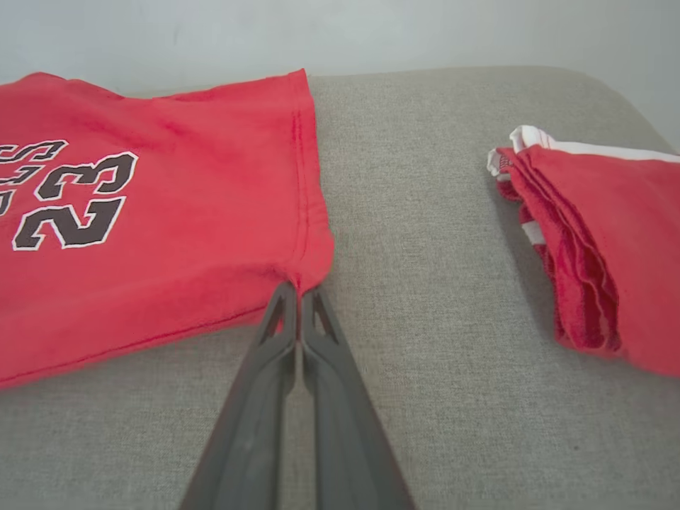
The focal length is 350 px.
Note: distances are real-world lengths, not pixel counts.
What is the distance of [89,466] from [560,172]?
290 millimetres

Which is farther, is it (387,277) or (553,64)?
(553,64)

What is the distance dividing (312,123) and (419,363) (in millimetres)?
197

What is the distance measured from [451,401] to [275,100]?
273 mm

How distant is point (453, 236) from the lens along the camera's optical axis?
0.740ft

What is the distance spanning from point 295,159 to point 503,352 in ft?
0.598

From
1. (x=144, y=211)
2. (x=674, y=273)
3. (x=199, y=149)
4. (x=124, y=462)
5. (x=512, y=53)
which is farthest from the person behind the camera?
(x=512, y=53)

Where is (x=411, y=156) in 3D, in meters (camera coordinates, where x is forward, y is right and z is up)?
(0.271, 0.053, 0.074)

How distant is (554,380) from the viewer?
178mm

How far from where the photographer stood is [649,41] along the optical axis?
492 mm

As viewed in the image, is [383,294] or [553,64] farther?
[553,64]

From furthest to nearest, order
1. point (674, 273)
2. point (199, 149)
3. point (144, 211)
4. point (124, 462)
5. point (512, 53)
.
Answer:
point (512, 53), point (199, 149), point (144, 211), point (674, 273), point (124, 462)

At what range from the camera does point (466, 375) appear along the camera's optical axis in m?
0.177

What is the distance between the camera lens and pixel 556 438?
0.164m

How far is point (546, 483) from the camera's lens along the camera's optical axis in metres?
0.154

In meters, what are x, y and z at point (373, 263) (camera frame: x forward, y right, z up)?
(0.212, 0.020, -0.005)

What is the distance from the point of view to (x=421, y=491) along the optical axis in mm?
149

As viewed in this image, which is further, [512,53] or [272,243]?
[512,53]

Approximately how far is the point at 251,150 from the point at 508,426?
0.236m

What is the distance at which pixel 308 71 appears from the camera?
0.498 meters

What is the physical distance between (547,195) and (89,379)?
26.4 cm

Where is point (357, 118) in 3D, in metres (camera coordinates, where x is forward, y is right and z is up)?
(0.302, 0.014, 0.115)

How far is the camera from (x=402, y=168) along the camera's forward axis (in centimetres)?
26.1
